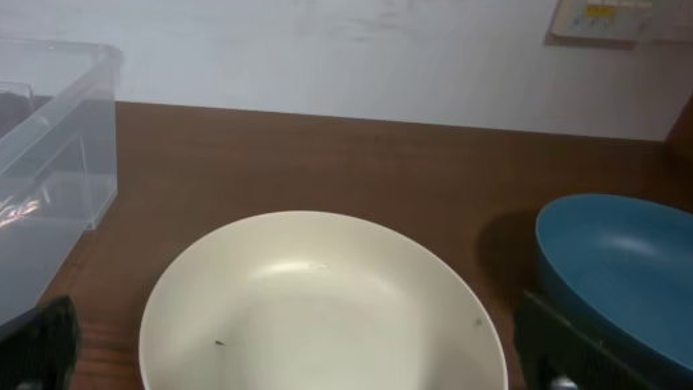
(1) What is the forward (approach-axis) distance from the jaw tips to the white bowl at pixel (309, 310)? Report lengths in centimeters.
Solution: ~16.4 cm
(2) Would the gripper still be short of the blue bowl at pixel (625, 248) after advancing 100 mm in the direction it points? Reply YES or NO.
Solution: YES
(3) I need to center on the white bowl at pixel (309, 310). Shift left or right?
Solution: right
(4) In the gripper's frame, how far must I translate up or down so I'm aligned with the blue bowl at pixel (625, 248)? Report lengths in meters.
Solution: down: 0.163 m
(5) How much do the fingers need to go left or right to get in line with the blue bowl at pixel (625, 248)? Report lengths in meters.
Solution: right: 0.308 m
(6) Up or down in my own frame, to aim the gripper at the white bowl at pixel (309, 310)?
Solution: down
